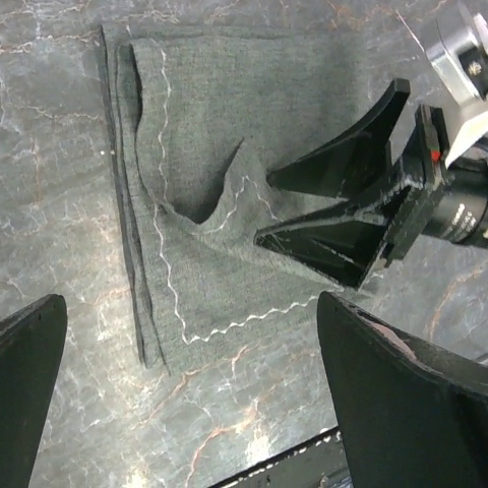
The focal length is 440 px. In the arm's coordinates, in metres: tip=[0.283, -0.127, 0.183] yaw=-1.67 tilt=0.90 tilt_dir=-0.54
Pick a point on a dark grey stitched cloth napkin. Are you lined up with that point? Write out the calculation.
Dark grey stitched cloth napkin: at (234, 97)
Going straight down, the gripper lands at: (71, 252)
Error right in the picture ~ 0.130 m
Error up in the picture ~ 0.116 m
Picture right, in the arm's axes = (cos(yaw), sin(yaw)) = (cos(-1.67), sin(-1.67)) = (-0.099, -0.995)
Picture up, in the arm's axes = (-sin(yaw), cos(yaw)) = (0.995, -0.099)
Move = error right * picture right + error up * picture up = 0.130 * (-0.099, -0.995) + 0.116 * (0.995, -0.099) = (0.103, -0.141) m
New position = tip + move = (0.283, -0.127) + (0.103, -0.141) = (0.386, -0.268) m
Distance to move = sqrt(0.103**2 + (-0.141)**2) = 0.175 m
Lined up (within 0.02 m)? 0.175 >= 0.02, so no
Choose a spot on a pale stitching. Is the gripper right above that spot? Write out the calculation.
Pale stitching: at (272, 310)
Going straight down, the gripper lands at: (71, 252)
Error right in the picture ~ 0.172 m
Error up in the picture ~ -0.062 m
Picture right, in the arm's axes = (cos(yaw), sin(yaw)) = (cos(-1.67), sin(-1.67)) = (-0.099, -0.995)
Picture up, in the arm's axes = (-sin(yaw), cos(yaw)) = (0.995, -0.099)
Move = error right * picture right + error up * picture up = 0.172 * (-0.099, -0.995) + (-0.062) * (0.995, -0.099) = (-0.079, -0.165) m
New position = tip + move = (0.283, -0.127) + (-0.079, -0.165) = (0.204, -0.292) m
Distance to move = sqrt((-0.079)**2 + (-0.165)**2) = 0.183 m
Lined up (within 0.02 m)? 0.183 >= 0.02, so no
